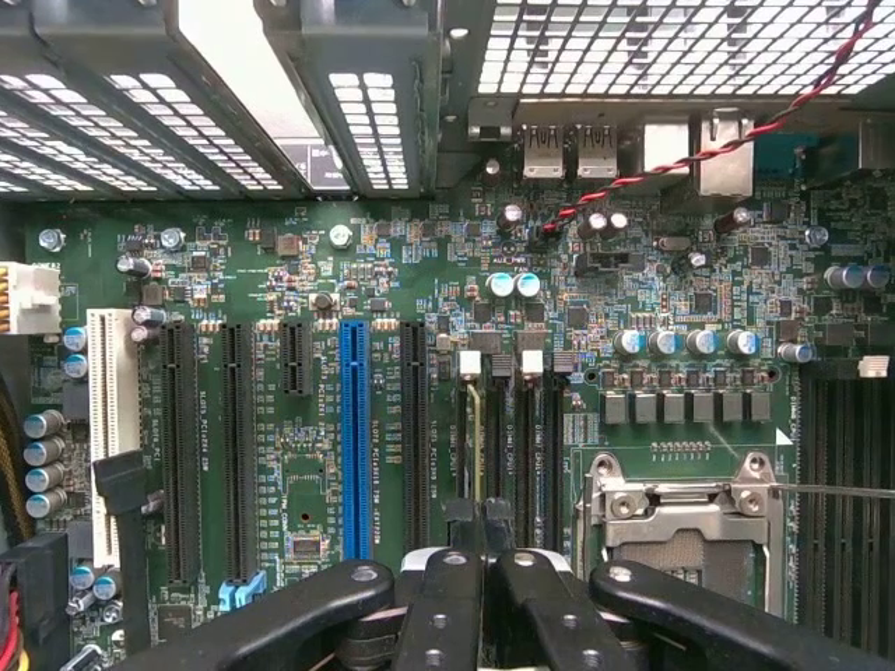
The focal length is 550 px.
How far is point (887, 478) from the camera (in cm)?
19.9
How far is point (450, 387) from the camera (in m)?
0.196
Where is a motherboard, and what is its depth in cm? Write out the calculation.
Location: (322, 371)
Endpoints: (58, 434), (799, 392)
Apparent span = sqrt((799 - 58)^2 + (434 - 392)^2) = 742 px
Real span ≈ 26.6 cm
Distance = focal length * real span / apparent span = 550 * 26.6 / 742 = 19.7 cm
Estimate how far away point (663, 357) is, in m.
0.198
